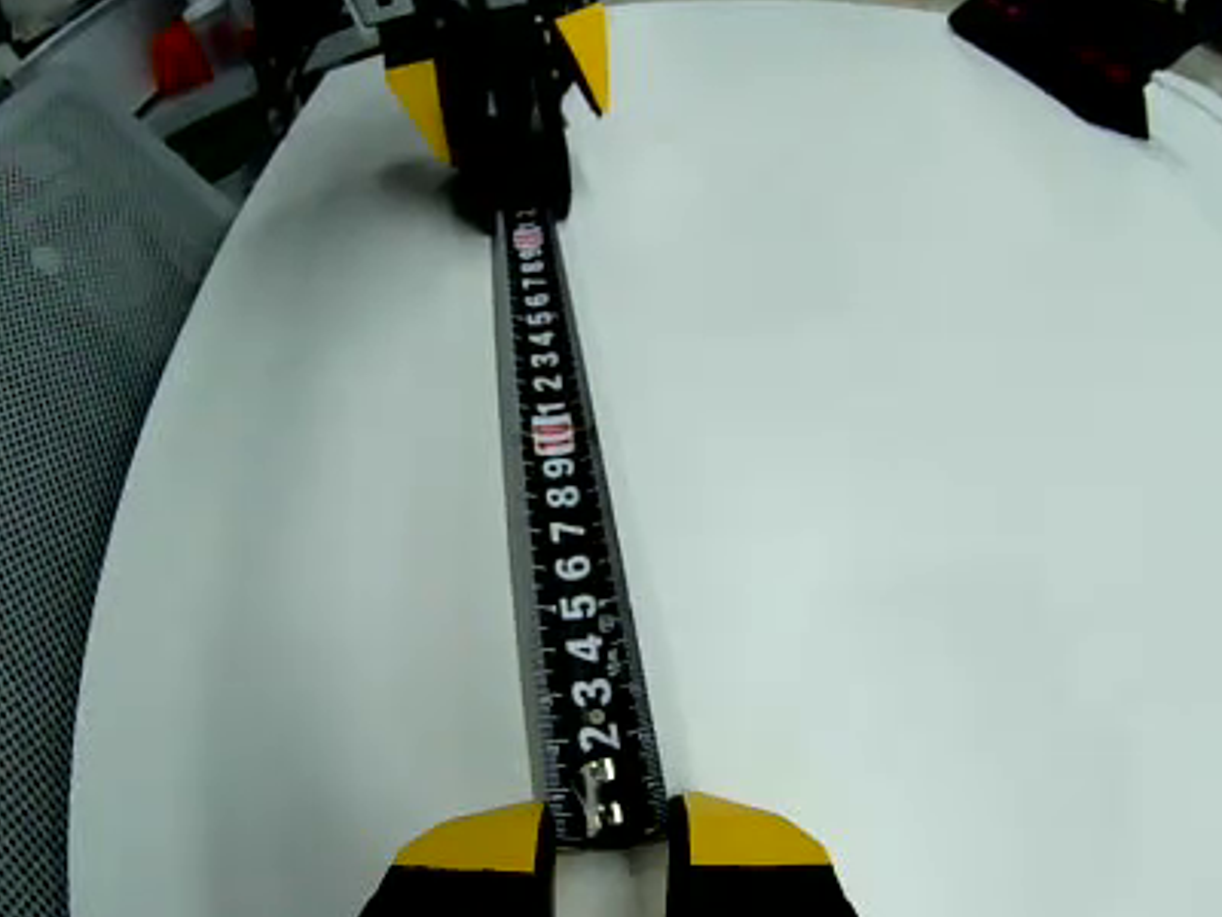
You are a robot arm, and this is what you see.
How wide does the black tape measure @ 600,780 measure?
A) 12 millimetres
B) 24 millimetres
B
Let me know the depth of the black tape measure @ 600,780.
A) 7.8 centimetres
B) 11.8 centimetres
B
